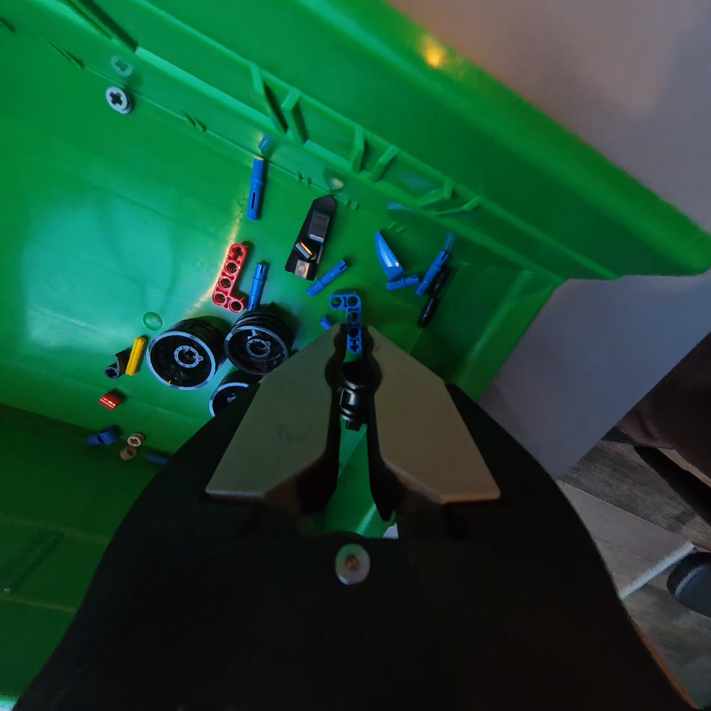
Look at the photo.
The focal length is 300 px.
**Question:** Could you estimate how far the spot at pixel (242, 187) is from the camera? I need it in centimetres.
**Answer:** 13.3 cm

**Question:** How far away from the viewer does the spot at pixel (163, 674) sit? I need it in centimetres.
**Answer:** 3.9 cm

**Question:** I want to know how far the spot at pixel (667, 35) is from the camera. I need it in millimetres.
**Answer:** 121 mm

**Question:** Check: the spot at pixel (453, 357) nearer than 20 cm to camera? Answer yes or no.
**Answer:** yes

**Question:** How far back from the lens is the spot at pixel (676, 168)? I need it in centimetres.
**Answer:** 14.0 cm

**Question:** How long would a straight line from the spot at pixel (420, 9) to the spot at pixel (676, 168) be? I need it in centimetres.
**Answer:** 13.6 cm

